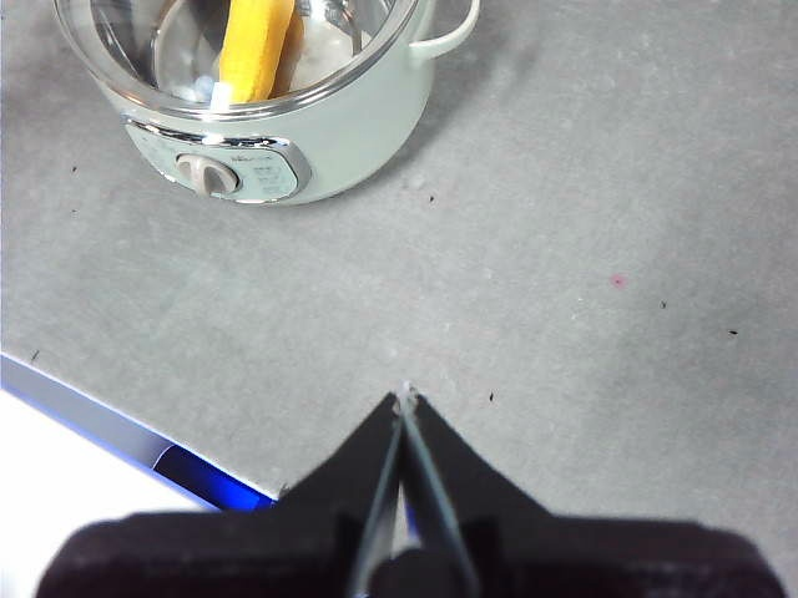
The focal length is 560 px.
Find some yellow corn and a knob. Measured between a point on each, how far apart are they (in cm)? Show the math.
Yellow corn: at (256, 21), depth: about 39.9 cm
Knob: at (208, 177), depth: about 37.2 cm
Gap in the image plane: about 11.8 cm
Depth gap = 39.9 - 37.2 = 2.7 cm
Straight-line distance = sqrt(gap in the image plane^2 + depth gap^2) = sqrt(11.8^2 + 2.7^2) = 12.1 cm
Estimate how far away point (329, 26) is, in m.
0.464
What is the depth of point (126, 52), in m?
0.396
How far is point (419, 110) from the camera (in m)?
0.441
